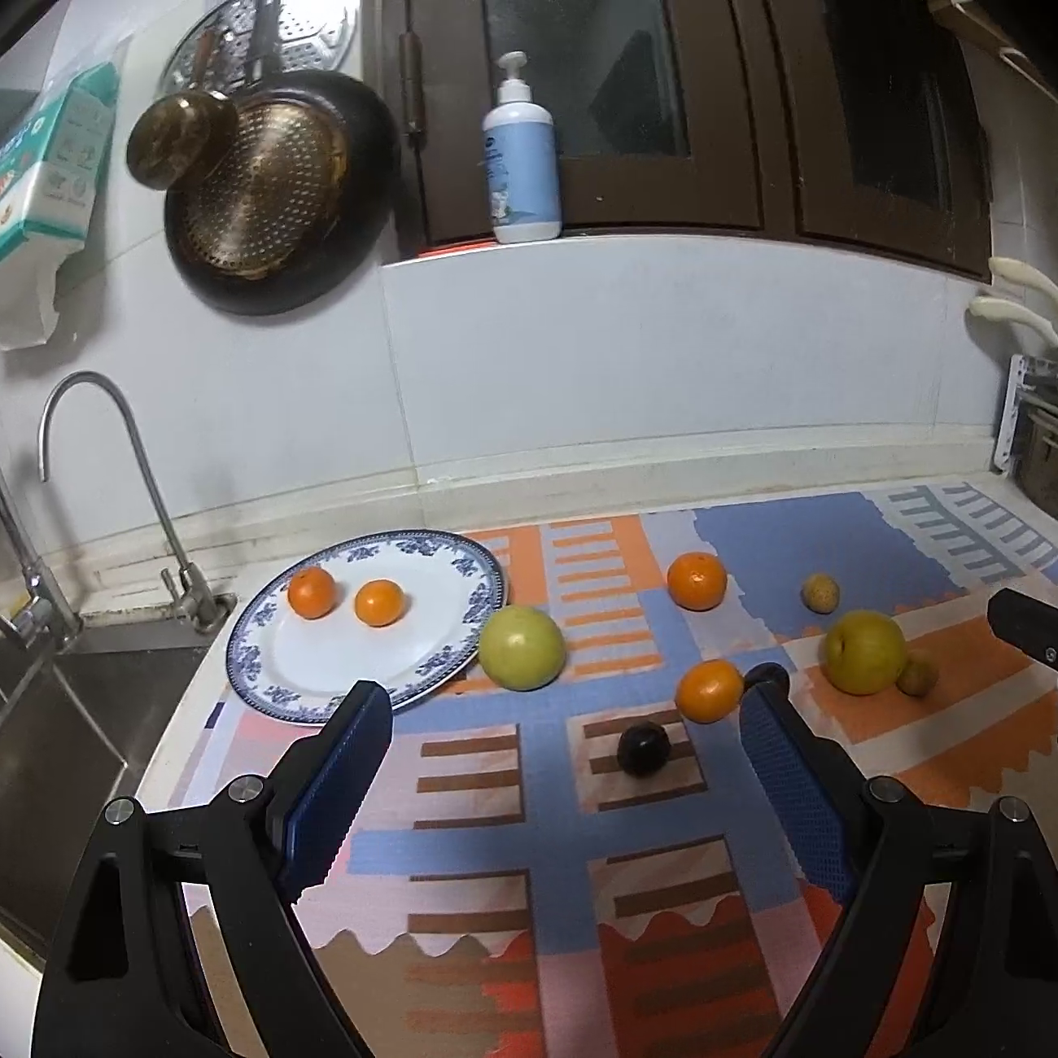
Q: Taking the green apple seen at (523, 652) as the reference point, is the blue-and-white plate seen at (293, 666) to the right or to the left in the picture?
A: Left.
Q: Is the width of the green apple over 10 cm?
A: No.
